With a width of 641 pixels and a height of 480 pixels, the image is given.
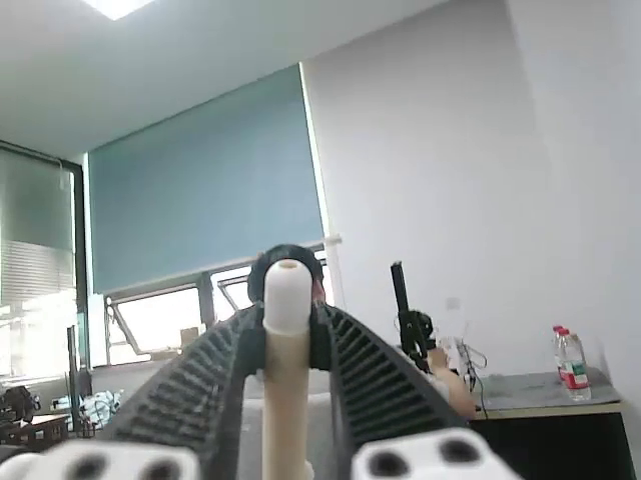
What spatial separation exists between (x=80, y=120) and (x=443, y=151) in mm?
2125

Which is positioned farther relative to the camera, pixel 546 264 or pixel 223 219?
pixel 223 219

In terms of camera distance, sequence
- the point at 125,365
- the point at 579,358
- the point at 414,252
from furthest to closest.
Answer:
the point at 125,365 → the point at 414,252 → the point at 579,358

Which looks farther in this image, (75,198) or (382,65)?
(75,198)

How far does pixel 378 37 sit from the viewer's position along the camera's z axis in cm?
204.4

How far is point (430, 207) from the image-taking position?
184.1 centimetres

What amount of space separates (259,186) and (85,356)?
162.8 cm

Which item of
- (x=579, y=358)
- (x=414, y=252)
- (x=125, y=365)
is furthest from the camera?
(x=125, y=365)

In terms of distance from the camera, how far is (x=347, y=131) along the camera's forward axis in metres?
2.080

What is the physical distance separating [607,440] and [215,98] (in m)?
2.333

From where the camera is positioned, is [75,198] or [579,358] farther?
[75,198]

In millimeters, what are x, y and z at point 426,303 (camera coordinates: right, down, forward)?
(442, 266, 1806)

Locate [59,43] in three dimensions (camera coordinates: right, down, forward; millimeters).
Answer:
(-1136, -861, 2021)

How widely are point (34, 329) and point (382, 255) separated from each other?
7.218 ft

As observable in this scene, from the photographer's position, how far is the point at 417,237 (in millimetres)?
1854

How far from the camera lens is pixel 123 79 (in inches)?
91.39

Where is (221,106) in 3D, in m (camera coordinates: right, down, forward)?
(-0.523, -0.731, 2.544)

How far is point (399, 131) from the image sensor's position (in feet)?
6.387

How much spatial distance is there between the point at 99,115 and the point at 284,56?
1.212 meters

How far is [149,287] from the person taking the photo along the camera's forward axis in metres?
2.681

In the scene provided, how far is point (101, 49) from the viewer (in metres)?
2.079

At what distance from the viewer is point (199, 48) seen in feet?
6.939

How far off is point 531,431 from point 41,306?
275.9 centimetres
